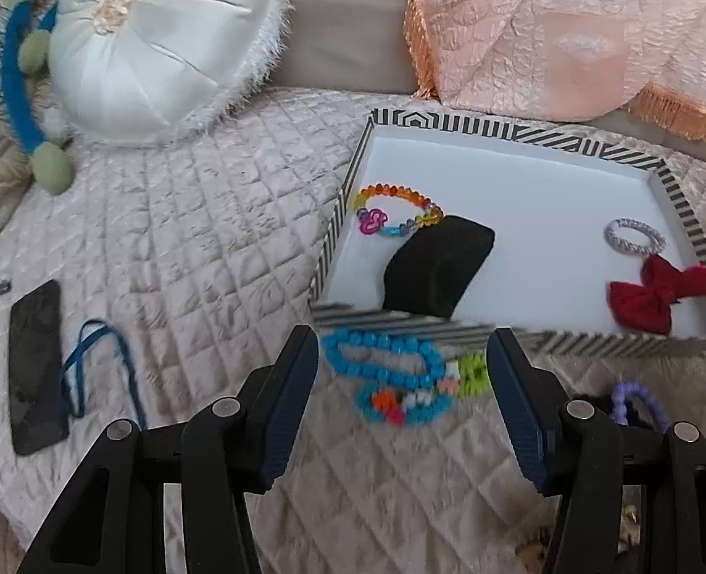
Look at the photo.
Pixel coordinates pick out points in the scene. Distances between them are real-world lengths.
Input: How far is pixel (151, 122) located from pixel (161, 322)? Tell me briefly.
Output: 9.9 inches or so.
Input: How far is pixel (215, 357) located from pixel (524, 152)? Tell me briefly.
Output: 13.5 inches or so.
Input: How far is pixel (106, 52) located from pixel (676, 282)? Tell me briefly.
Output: 25.1 inches or so.
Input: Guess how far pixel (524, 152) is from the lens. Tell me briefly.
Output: Looks like 13.6 inches.
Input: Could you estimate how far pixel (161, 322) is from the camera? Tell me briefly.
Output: Approximately 10.4 inches.
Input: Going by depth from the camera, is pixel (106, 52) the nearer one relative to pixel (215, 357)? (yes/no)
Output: no
